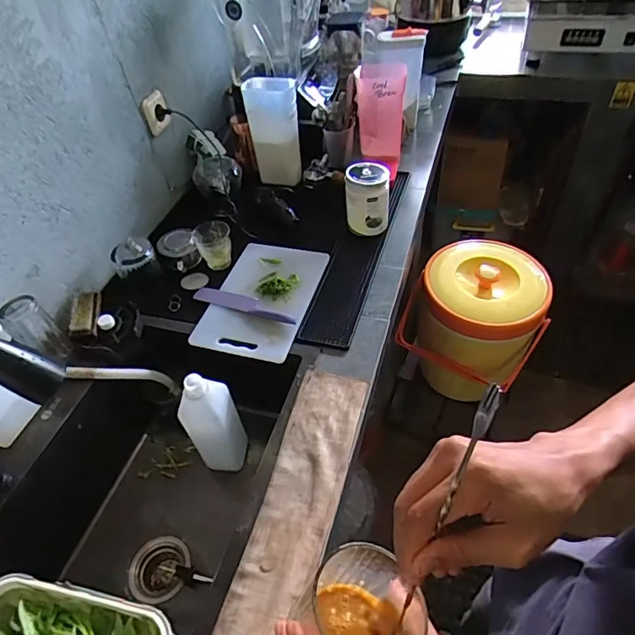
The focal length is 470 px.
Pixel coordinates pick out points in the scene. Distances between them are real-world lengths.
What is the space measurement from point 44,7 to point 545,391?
180.9cm

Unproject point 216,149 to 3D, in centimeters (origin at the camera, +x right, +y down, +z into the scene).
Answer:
(-23.2, -38.6, 109.2)

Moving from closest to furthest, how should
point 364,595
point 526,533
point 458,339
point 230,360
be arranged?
point 526,533 < point 364,595 < point 230,360 < point 458,339

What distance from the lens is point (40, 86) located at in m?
0.780

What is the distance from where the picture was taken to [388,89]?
3.547 feet

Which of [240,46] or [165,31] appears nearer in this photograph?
[165,31]

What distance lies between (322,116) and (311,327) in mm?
556

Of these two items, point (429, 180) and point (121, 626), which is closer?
point (121, 626)

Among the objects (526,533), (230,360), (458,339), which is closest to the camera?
(526,533)

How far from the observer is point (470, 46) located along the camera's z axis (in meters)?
1.776

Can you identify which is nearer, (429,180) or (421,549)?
(421,549)

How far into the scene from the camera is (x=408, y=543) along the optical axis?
1.009ft

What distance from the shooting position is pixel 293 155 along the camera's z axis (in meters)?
1.154

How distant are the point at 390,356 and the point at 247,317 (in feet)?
1.967

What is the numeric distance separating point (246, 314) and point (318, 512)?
394mm

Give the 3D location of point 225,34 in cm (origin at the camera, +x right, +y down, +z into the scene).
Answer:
(-21.7, -67.1, 112.3)

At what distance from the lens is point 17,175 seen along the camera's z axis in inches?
30.43

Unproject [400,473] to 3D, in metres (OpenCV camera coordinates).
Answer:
(0.261, 0.489, 1.487)

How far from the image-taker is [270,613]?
562mm

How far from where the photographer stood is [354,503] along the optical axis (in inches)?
46.15

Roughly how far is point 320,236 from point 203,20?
0.551 m

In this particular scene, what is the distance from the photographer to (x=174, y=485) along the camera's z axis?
3.293ft

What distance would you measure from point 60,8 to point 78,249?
0.402 meters
